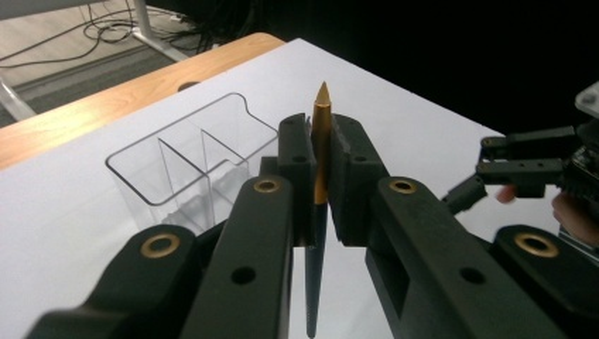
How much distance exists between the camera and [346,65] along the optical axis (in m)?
0.56

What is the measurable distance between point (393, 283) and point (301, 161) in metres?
0.04

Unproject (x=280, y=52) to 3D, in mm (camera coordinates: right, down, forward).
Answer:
(-35, -215, 563)

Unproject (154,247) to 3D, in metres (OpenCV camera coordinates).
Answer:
(-0.030, 0.016, 0.063)

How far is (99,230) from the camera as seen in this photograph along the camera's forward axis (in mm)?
284

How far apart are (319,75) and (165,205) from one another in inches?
15.57

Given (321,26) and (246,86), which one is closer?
(246,86)

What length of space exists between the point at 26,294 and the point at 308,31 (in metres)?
1.37

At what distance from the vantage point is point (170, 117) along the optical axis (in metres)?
0.41

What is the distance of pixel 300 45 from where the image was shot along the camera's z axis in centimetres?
59.2

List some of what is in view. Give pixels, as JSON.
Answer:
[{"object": "clear organizer", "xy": [187, 160]}]

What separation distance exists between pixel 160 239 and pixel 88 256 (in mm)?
263

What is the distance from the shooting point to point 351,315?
262 mm

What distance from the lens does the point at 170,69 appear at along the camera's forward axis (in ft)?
1.71

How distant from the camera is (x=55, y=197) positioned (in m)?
0.30

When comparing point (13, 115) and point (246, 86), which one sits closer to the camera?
point (246, 86)

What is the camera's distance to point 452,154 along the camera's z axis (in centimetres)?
42.7

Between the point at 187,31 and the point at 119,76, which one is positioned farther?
the point at 187,31
